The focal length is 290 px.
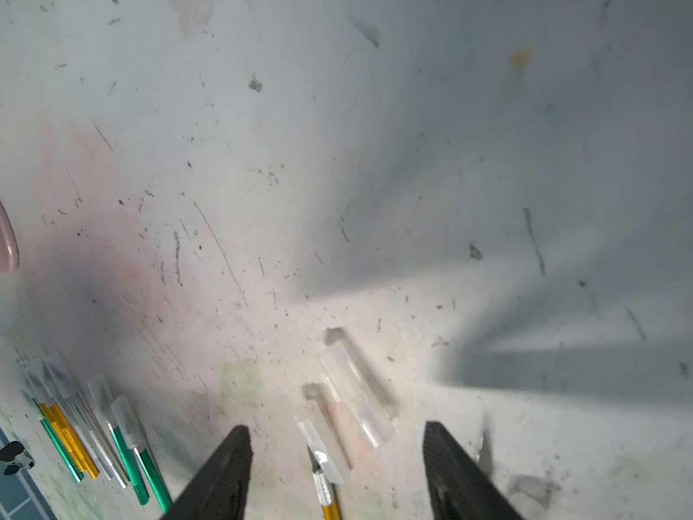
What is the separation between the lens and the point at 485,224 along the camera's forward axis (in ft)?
0.290

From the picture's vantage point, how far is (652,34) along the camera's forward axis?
66mm

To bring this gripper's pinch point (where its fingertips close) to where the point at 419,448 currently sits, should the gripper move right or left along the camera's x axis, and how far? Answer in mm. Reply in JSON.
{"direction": "right", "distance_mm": 35}

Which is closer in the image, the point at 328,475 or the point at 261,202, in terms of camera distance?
the point at 261,202

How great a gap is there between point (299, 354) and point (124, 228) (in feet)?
0.402

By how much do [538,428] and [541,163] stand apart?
79mm

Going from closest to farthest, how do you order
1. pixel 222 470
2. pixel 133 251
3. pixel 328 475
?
pixel 222 470 < pixel 328 475 < pixel 133 251

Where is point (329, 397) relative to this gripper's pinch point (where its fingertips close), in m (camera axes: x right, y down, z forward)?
(-0.003, 0.007, 0.041)

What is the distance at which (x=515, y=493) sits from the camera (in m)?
0.110

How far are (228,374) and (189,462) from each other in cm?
11.6

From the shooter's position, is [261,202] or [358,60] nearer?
[358,60]

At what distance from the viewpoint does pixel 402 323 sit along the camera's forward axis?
10.9cm

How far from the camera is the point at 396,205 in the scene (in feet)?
0.318

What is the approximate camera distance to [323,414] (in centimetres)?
14.0

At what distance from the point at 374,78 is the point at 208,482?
0.110 m

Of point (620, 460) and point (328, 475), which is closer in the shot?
point (620, 460)

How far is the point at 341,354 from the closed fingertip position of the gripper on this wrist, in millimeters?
34

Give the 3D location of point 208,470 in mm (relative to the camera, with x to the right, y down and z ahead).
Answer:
(-35, 50, 70)

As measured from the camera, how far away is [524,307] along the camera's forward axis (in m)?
0.091

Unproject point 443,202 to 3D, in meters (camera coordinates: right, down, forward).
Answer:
(0.029, -0.016, 0.091)

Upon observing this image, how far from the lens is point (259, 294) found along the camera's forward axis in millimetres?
134

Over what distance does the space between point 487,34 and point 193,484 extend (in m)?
0.125

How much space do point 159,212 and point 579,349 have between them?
0.588ft

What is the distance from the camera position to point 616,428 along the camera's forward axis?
0.090m

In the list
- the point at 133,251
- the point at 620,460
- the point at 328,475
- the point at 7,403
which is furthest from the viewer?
the point at 7,403

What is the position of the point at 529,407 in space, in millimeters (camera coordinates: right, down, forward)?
(60, 45, 98)

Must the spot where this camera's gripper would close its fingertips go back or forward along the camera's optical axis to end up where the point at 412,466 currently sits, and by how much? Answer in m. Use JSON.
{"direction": "forward", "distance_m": 0.033}
